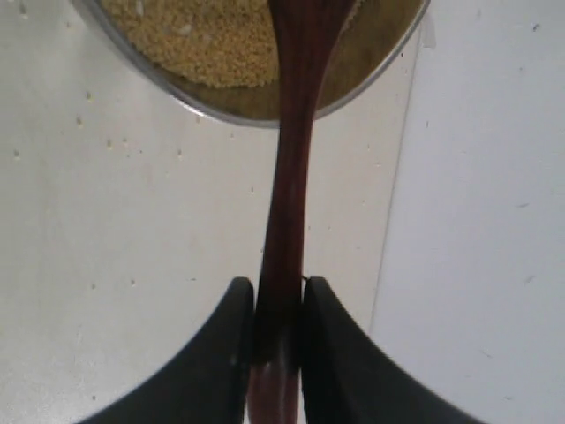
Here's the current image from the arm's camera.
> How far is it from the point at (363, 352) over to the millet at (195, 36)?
0.103 meters.
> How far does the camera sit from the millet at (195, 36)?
0.135 meters.
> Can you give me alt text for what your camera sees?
Black gripper fingers hold a dark reddish-brown utensil over a round metal dish of tan grains.
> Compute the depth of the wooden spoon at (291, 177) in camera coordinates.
0.104 meters.
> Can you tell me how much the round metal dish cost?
No, I can't tell its price
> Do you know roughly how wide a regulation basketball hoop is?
A regulation basketball hoop is about 46 centimetres (18 inches) across on the inside.
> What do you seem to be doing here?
Scooping or stirring small grains
